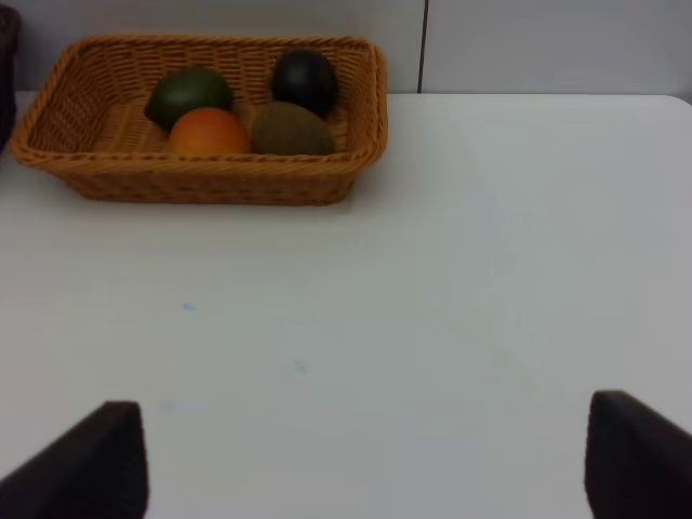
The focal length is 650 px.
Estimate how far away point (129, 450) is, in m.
0.116
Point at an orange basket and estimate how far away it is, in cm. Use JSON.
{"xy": [207, 178], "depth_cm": 46.5}
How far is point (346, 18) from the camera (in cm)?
56.9
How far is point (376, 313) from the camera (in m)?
0.429
